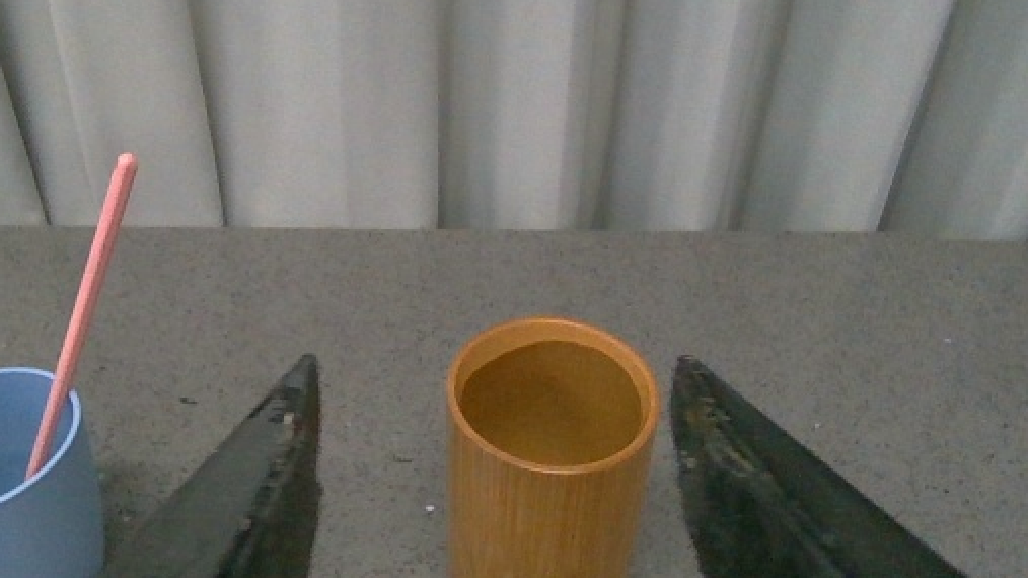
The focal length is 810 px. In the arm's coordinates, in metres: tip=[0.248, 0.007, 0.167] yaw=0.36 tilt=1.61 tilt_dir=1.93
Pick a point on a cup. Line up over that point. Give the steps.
Cup: at (5, 540)
Spot straight below the gripper: below the picture
Gap right in the picture ≈ -0.162 m
Gap up in the picture ≈ 0.118 m
Picture right, in the arm's axes = (cos(yaw), sin(yaw)) = (cos(0.36), sin(0.36)) = (0.936, 0.352)
Picture up, in the arm's axes = (-sin(yaw), cos(yaw)) = (-0.352, 0.936)
Move = gap right · picture right + gap up · picture up = -0.162 · (0.936, 0.352) + 0.118 · (-0.352, 0.936) = (-0.193, 0.053) m
Goal = tip + move = (0.248, 0.007) + (-0.193, 0.053) = (0.055, 0.060) m
Length of the move = √((-0.193)² + 0.053²) = 0.200 m
Lined up to begin with (within 0.02 m)? 0.200 ≥ 0.02, so no
